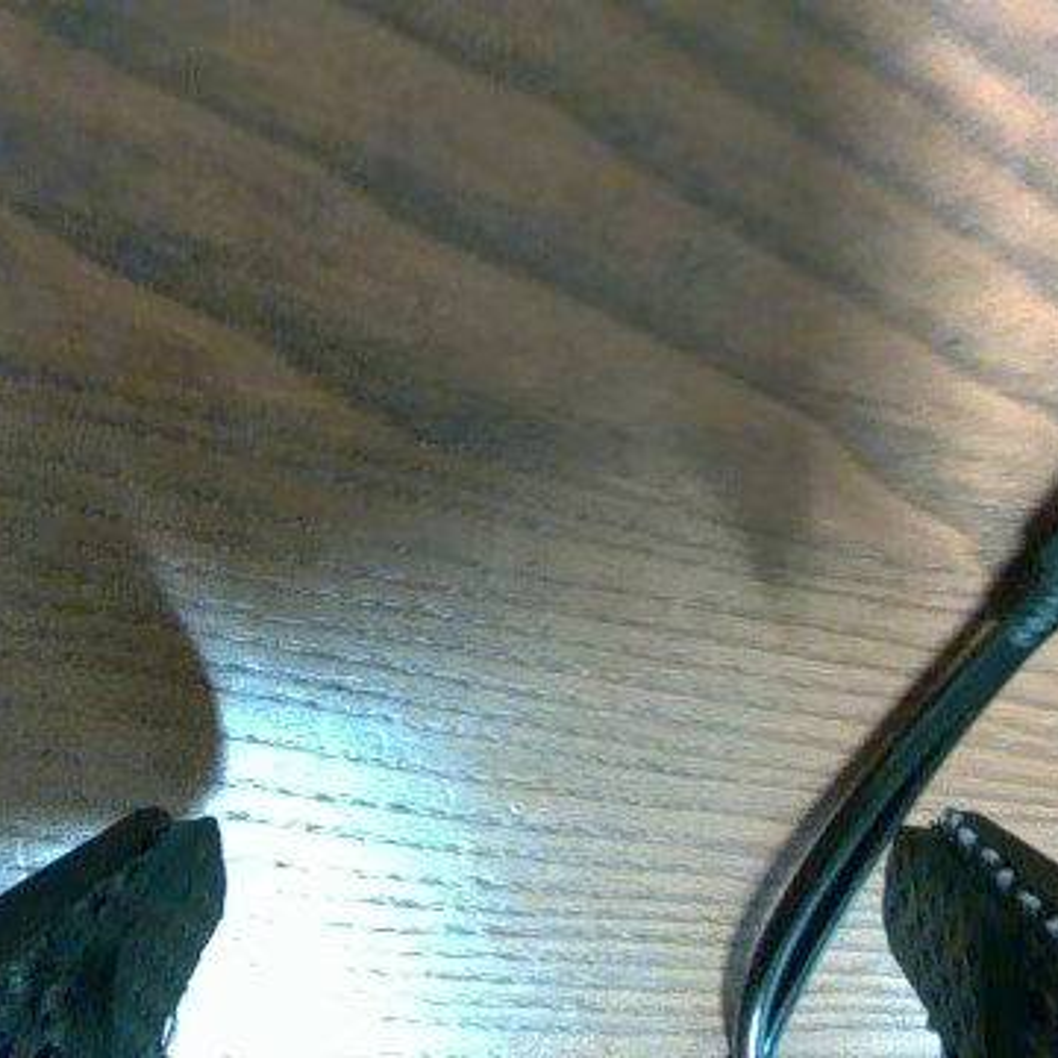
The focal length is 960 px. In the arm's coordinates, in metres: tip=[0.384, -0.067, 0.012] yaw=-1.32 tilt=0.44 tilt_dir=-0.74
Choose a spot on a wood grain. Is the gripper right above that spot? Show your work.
Wood grain: at (357, 415)
Going straight down, the gripper lands at: (488, 772)
Error right in the image: about -0.014 m
Error up in the image: about 0.043 m
Image right, in the arm's axes = (cos(yaw), sin(yaw)) = (cos(-1.32), sin(-1.32)) = (0.248, -0.969)
Image up, in the arm's axes = (-sin(yaw), cos(yaw)) = (0.969, 0.248)
Move = error right * image right + error up * image up = -0.014 * (0.248, -0.969) + 0.043 * (0.969, 0.248) = (0.038, 0.024) m
New position = tip + move = (0.384, -0.067) + (0.038, 0.024) = (0.422, -0.043) m
Length of the move = sqrt(0.038^2 + 0.024^2) = 0.045 m
Lined up (within 0.02 m)? 0.045 >= 0.02, so no
